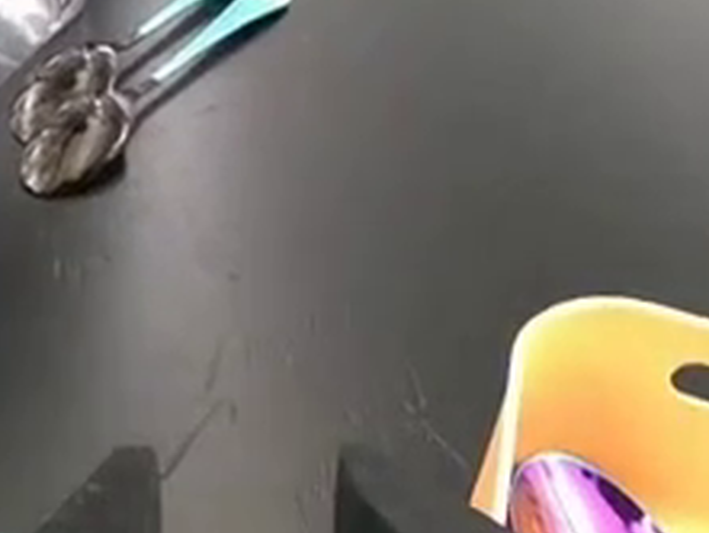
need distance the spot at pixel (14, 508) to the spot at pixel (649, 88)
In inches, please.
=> about 13.7 inches
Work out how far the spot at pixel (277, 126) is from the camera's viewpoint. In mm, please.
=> about 444 millimetres
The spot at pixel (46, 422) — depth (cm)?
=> about 32.3 centimetres
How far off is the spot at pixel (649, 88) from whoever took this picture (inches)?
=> about 20.2 inches
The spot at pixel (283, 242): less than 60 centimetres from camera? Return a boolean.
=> true
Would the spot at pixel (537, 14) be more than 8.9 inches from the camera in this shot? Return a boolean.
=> true
